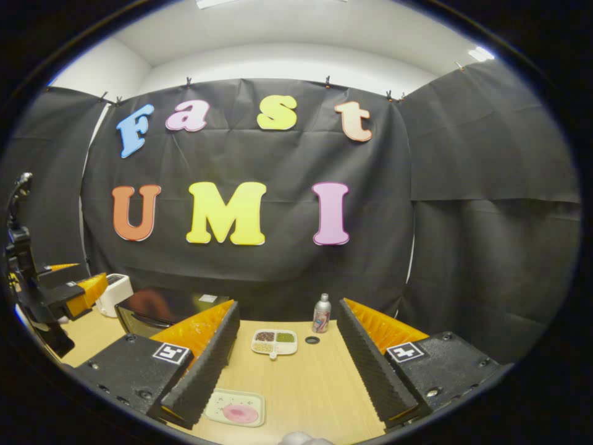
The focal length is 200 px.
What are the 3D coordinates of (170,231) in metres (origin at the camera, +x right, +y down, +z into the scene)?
(-0.557, 0.042, 0.745)

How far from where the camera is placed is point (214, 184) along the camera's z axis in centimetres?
82.0

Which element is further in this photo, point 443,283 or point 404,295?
point 404,295

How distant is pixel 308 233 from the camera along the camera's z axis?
33.05 inches

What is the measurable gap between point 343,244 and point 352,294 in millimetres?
274

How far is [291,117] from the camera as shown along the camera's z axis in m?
0.89

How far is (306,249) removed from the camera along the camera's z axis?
0.83 m

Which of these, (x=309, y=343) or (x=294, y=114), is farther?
(x=294, y=114)

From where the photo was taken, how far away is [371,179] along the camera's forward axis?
0.88 m

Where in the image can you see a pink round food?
(240, 415)

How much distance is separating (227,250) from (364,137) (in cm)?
93.4

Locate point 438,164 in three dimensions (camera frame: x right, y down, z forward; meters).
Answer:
(0.639, -0.295, 0.677)

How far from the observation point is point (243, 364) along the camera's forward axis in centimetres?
43.8

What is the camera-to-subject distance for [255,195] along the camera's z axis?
2.754 ft

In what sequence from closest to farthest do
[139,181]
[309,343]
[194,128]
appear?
[309,343] → [139,181] → [194,128]

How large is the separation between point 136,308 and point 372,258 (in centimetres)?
95.5

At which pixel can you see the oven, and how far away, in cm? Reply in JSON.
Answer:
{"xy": [160, 309], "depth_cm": 42.6}

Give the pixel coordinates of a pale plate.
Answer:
(215, 402)

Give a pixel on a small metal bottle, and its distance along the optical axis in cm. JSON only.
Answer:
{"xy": [322, 313], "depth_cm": 65.5}

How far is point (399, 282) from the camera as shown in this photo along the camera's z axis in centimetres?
85.0

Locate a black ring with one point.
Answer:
(311, 339)

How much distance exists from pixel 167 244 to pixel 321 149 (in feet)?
2.84
